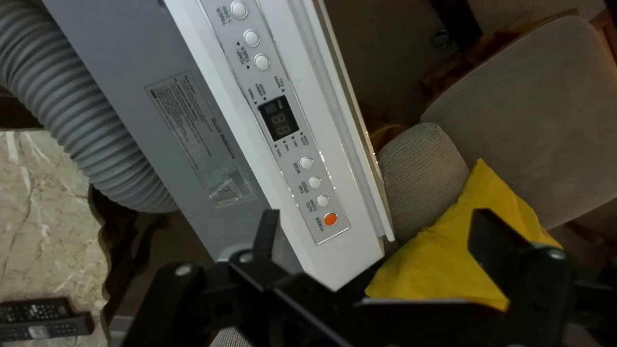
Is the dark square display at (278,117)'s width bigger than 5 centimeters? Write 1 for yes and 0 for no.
0
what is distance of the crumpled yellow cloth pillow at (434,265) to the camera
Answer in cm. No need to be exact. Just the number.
76
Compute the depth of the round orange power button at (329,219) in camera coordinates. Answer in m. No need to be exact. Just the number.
0.41
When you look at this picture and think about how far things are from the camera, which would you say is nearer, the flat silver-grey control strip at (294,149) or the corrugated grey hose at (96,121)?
flat silver-grey control strip
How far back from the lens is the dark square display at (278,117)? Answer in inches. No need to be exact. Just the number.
14
